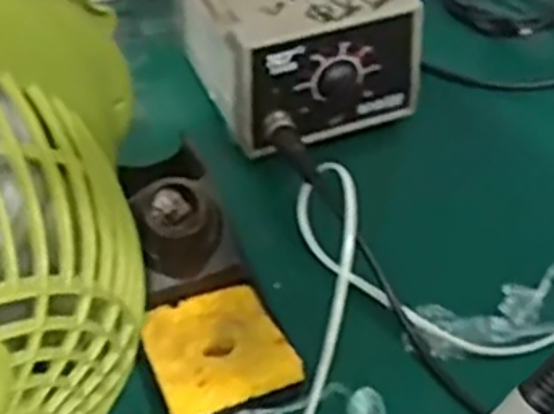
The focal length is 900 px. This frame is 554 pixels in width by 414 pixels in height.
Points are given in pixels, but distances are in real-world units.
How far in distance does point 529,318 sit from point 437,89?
191 mm

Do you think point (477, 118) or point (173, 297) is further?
point (477, 118)

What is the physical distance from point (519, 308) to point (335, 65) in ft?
0.572

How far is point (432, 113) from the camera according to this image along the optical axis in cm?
60.2

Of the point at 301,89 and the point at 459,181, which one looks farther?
the point at 459,181

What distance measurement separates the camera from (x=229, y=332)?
442mm

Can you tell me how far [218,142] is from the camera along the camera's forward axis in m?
0.566

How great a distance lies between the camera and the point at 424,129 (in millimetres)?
604

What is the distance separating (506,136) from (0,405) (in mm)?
401

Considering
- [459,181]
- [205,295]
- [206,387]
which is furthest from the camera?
[459,181]

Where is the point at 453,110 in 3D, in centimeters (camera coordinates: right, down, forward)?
(11.8, -6.5, 60.0)

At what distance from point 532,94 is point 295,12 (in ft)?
0.600

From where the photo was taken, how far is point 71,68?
1.076 ft

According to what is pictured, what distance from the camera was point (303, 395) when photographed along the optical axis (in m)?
0.442

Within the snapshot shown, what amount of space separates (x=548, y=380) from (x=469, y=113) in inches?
14.41

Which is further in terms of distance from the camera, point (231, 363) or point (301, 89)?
point (301, 89)

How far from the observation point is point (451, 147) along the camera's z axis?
1.957 feet

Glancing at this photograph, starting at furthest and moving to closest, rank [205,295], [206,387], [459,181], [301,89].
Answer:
[459,181] → [301,89] → [205,295] → [206,387]

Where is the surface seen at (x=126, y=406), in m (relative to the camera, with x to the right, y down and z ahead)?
(-0.072, 0.096, 0.442)

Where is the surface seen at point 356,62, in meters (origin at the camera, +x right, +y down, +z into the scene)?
(0.047, -0.086, 0.531)

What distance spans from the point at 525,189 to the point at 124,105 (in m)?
0.300

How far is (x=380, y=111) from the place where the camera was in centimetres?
56.1

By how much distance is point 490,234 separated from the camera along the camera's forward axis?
0.582 m
